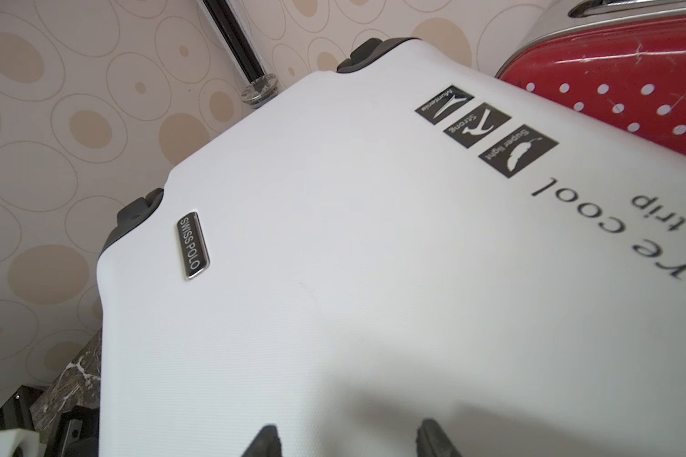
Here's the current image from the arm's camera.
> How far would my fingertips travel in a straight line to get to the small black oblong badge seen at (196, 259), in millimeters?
138
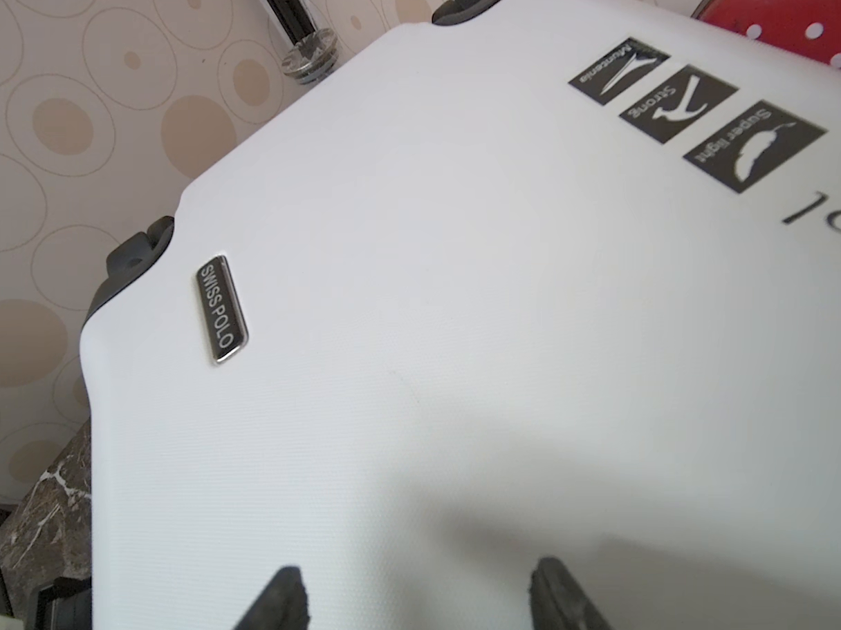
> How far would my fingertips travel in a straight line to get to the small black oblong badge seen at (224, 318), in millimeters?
135
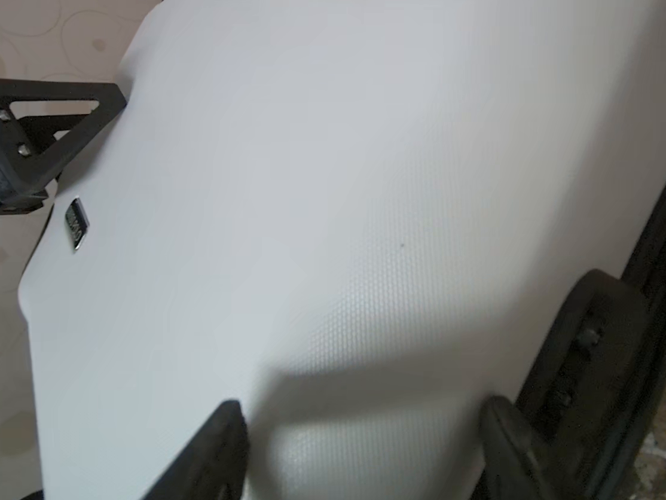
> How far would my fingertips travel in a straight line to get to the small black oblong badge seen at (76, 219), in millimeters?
249
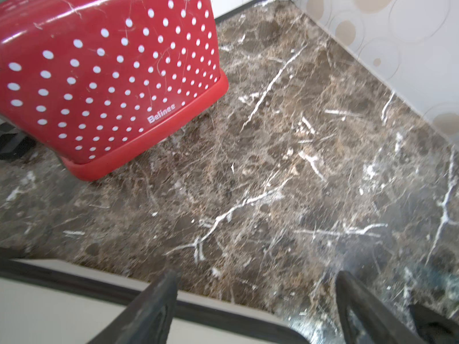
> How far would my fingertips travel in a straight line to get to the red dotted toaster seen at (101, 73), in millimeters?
235
